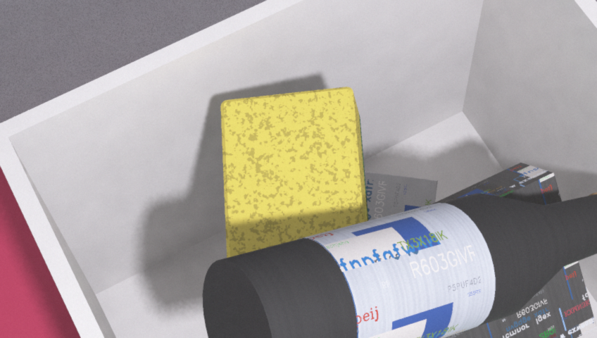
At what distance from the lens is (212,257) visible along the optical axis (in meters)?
0.75

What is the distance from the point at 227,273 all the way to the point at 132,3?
1444 millimetres

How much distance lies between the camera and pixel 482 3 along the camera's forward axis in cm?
67.8

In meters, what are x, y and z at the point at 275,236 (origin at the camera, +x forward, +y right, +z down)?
(0.551, -0.011, 0.033)

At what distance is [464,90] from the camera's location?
0.77m

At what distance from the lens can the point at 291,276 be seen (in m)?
0.46

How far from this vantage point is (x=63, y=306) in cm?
74.2

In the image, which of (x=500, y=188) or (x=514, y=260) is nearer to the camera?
(x=514, y=260)

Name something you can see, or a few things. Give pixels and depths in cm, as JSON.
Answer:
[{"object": "sponge", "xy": [291, 167], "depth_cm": 56.0}]

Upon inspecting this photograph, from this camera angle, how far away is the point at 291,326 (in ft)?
1.47

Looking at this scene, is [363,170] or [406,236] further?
[363,170]

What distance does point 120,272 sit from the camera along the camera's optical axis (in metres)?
0.73

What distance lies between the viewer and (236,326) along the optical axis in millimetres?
468

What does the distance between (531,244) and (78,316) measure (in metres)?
0.21

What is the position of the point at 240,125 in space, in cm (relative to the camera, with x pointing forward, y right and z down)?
(57.1, -2.9, -2.2)

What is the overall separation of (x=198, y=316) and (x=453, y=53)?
235mm

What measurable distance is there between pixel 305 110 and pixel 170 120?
0.08 metres

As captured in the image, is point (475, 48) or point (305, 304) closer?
point (305, 304)
